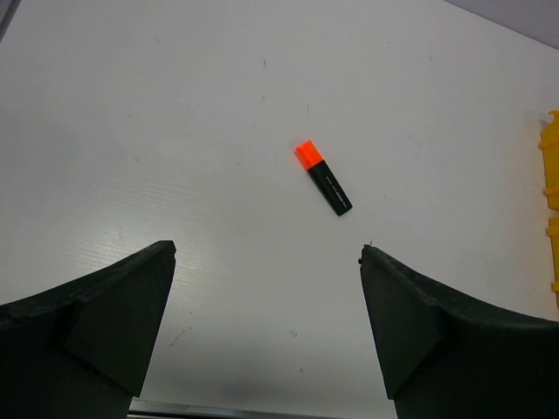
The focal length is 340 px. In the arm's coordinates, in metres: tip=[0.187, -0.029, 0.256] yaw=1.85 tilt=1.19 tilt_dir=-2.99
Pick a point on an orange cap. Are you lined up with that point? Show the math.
Orange cap: at (309, 155)
Spot straight below the gripper: (206, 289)
Gap right in the image ≈ 0.116 m
Gap up in the image ≈ 0.168 m
Image right, in the arm's axes = (cos(yaw), sin(yaw)) = (cos(1.85), sin(1.85)) = (-0.276, 0.961)
Image up, in the arm's axes = (-sin(yaw), cos(yaw)) = (-0.961, -0.276)
Move = gap right * image right + gap up * image up = 0.116 * (-0.276, 0.961) + 0.168 * (-0.961, -0.276) = (-0.193, 0.065) m
New position = tip + move = (0.187, -0.029) + (-0.193, 0.065) = (-0.006, 0.036) m
Distance to move = sqrt((-0.193)^2 + 0.065^2) = 0.204 m
Lined up (within 0.02 m)? 0.204 >= 0.02, so no
